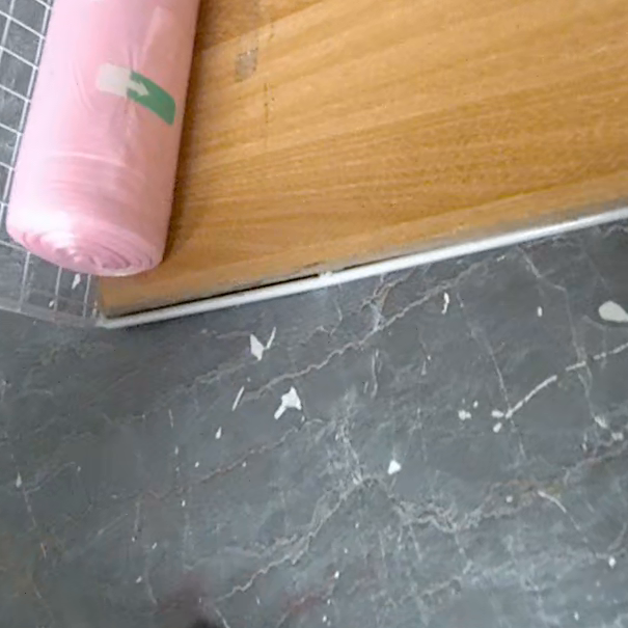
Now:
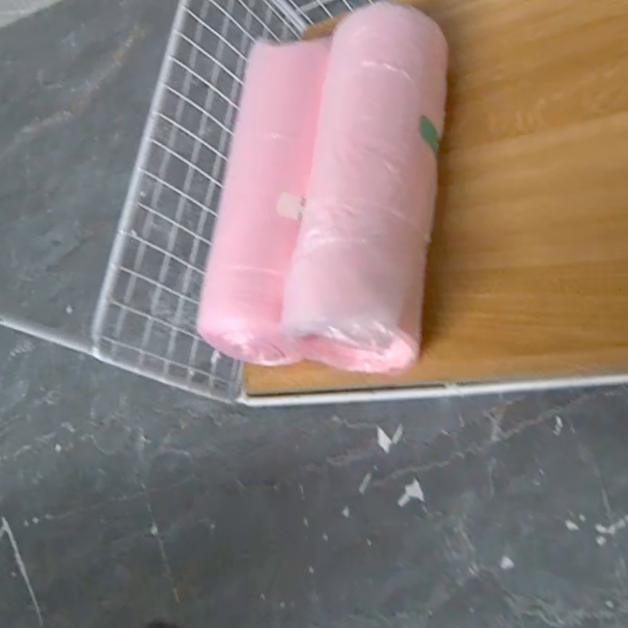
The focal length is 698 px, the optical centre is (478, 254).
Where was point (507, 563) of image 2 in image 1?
[394, 467]
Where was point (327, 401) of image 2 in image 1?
[194, 311]
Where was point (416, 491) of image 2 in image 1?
[293, 399]
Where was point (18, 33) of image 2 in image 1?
out of view
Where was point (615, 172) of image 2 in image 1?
out of view
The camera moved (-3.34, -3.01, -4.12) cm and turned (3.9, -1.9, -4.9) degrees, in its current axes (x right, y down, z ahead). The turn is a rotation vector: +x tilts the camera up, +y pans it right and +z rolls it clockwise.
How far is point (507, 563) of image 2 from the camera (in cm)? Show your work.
In image 1: (394, 467)
Lens distortion: small, but non-square pixels can throw off triangulation
Depth by eye ~ 24.2 cm
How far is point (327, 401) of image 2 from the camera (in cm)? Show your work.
In image 1: (194, 311)
Lens distortion: small, but non-square pixels can throw off triangulation
Depth by eye ~ 29.7 cm
